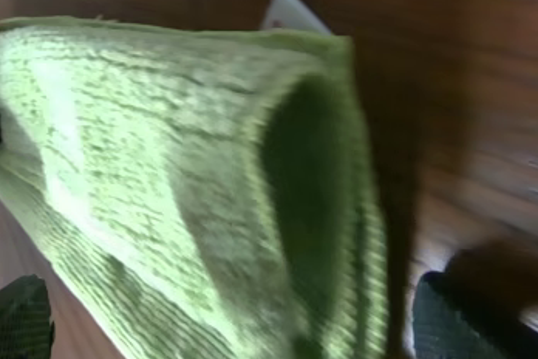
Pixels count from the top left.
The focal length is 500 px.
### How does the arm need to move the fingertips, in the gripper frame, to reach the cloth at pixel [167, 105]? No need to be exact.
1 cm to the left, then 3 cm up, then 2 cm forward.

